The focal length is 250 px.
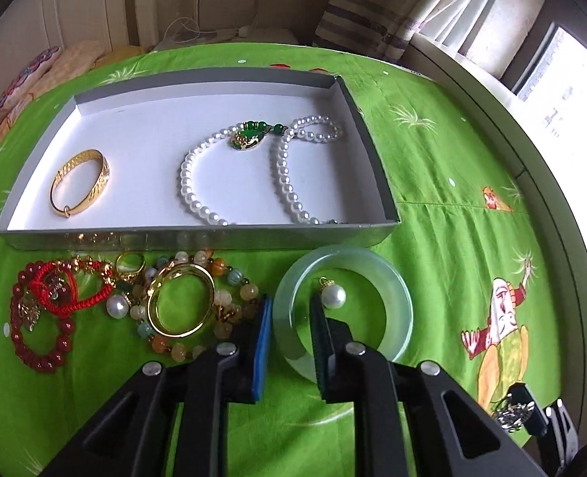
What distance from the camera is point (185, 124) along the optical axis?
6.98 inches

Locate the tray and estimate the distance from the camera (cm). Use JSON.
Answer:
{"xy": [196, 238], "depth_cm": 11.8}

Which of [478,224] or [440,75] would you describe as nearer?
[478,224]

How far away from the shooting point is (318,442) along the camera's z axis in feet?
0.32

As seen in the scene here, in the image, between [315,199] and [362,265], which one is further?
[315,199]

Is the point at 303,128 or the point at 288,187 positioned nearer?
the point at 288,187

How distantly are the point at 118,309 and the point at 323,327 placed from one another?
4.18 inches

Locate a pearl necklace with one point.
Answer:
(252, 172)

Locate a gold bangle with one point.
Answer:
(81, 182)

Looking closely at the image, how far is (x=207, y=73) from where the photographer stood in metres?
0.18

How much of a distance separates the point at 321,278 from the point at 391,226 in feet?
0.16

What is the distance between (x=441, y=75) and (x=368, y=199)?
44.4 centimetres

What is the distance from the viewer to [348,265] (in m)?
0.14

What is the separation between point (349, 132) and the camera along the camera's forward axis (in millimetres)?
183

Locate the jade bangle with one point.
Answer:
(344, 311)

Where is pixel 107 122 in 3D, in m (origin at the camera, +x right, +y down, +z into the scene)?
(-0.182, -0.115, 0.170)

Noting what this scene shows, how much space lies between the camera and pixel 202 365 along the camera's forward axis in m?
0.07

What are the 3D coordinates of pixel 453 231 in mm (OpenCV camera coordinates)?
(134, -7, 174)

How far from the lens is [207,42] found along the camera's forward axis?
56.9 cm

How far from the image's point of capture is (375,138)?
0.21m

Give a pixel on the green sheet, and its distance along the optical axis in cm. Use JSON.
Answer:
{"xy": [451, 240], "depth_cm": 17.0}

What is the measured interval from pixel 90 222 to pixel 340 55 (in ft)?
1.29
